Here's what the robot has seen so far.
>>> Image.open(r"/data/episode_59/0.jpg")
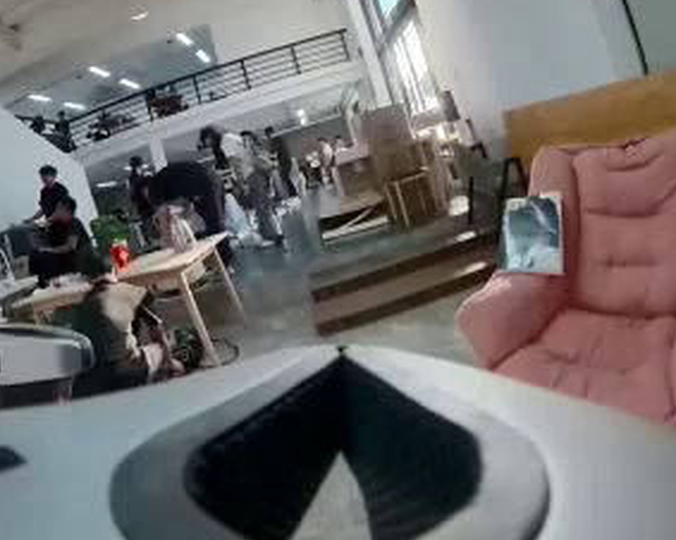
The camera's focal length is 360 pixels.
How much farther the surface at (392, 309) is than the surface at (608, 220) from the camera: 1.35 m.
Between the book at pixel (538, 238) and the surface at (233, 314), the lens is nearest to the book at pixel (538, 238).
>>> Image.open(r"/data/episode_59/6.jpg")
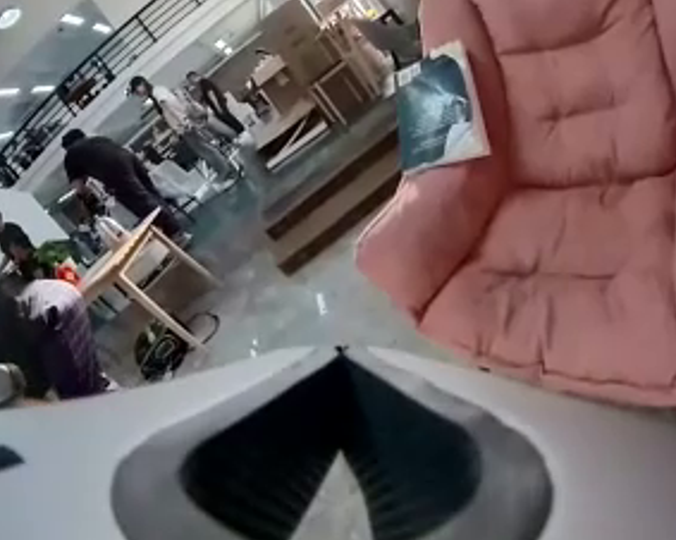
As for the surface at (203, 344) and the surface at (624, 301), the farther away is the surface at (203, 344).
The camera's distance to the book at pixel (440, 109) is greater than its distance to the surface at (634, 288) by 0.22 m.
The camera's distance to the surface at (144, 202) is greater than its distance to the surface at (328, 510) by 1.23 m.
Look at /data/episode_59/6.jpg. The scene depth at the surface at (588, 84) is 0.53 m.
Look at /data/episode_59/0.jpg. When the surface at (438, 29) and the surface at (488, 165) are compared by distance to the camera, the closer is the surface at (488, 165).
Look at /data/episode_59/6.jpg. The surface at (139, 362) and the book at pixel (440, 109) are 2.36 m apart.
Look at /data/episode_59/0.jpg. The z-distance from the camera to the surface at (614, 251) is 0.89 m.
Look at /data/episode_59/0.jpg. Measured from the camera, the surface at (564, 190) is 1.00 m away.
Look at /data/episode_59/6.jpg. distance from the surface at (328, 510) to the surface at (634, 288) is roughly 0.98 m
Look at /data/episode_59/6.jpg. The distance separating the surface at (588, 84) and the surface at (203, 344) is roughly 2.21 m.
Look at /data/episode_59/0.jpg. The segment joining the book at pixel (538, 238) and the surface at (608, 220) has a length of 0.24 m.
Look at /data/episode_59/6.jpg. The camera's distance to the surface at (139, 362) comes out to 2.23 m.
